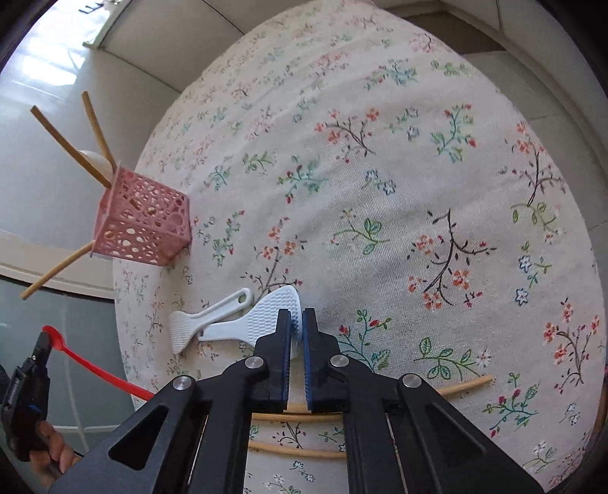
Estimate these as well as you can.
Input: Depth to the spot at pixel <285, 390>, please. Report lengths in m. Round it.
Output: That's 0.07 metres.
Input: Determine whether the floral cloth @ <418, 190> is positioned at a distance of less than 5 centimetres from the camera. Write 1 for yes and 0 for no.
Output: 0
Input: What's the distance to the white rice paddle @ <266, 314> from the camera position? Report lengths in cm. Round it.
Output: 15 centimetres from the camera.
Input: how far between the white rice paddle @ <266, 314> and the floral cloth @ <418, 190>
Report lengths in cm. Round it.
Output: roughly 13 centimetres
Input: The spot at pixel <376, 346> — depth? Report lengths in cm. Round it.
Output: Approximately 12 centimetres.
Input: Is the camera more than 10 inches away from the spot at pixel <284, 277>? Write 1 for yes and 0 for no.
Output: 0
